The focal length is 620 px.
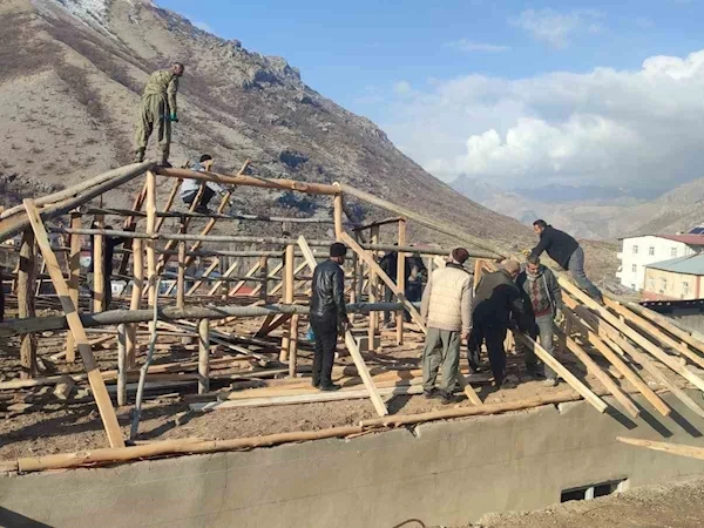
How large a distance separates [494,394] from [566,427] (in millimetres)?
996

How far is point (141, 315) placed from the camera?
6561 millimetres

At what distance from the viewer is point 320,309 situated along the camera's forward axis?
23.9 feet

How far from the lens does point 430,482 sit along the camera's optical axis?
23.2 ft

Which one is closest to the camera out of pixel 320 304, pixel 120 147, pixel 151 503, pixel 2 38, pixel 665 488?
pixel 151 503

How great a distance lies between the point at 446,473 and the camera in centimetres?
715

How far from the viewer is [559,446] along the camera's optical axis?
804 cm

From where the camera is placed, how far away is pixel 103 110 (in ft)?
186

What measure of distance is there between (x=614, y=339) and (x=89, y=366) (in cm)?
712

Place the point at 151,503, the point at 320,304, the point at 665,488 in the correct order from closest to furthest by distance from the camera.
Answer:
the point at 151,503, the point at 320,304, the point at 665,488

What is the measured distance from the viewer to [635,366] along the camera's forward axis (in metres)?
9.79

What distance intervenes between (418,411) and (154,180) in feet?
14.0

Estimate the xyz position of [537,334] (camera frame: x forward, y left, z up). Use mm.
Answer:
(8783, -2619, -1000)

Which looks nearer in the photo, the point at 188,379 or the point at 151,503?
the point at 151,503

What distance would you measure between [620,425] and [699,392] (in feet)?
6.00

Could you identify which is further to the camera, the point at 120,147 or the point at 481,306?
the point at 120,147

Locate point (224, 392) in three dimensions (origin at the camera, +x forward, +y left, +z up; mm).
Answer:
(7181, 1475, -1488)

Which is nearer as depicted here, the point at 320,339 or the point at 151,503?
the point at 151,503

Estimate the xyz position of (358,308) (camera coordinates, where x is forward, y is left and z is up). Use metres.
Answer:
(8.10, -0.08, -0.57)

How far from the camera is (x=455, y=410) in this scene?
7.24 meters

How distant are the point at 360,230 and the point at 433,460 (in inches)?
213

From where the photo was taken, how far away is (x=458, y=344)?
7.47 metres

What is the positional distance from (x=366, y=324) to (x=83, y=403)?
22.3ft
